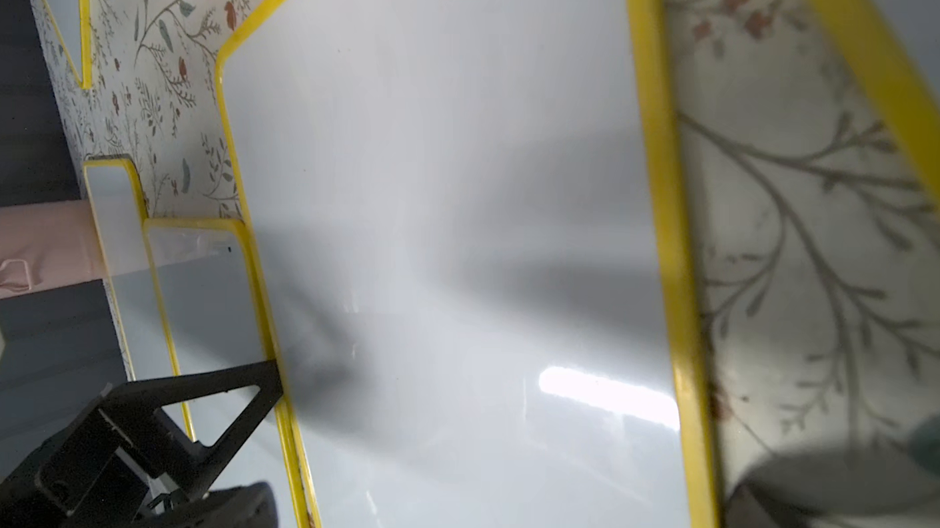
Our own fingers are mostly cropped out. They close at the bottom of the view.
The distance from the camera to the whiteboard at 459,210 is 13.3 centimeters.
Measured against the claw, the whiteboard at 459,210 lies left.
